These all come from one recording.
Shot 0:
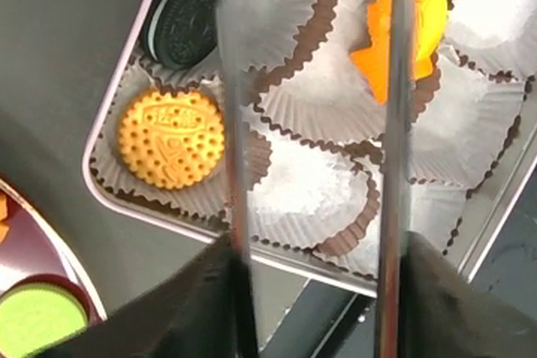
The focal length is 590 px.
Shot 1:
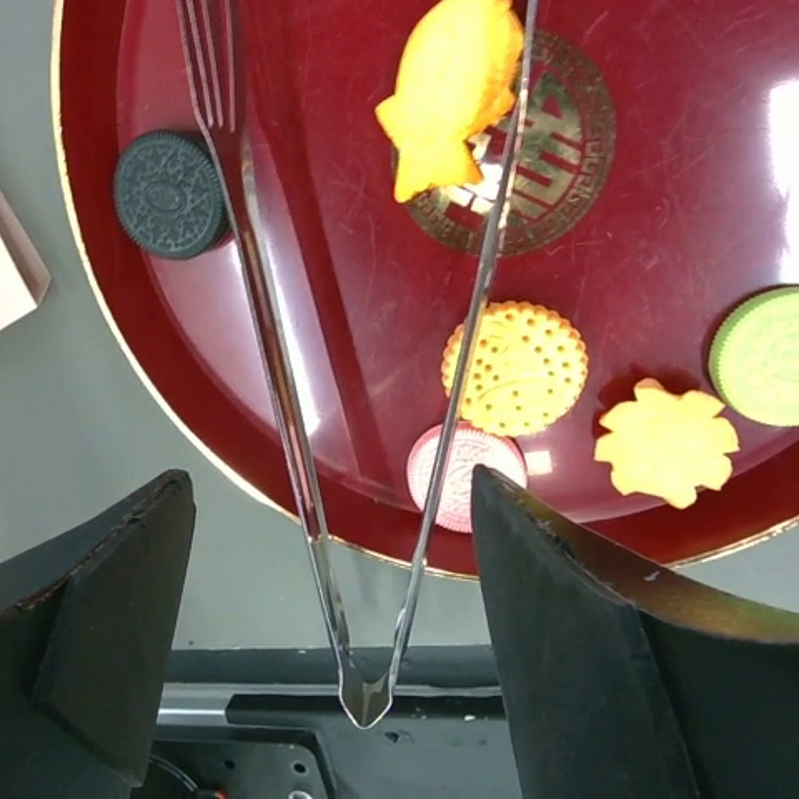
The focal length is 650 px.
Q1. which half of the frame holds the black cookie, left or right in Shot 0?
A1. left

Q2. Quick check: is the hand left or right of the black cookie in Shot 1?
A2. right

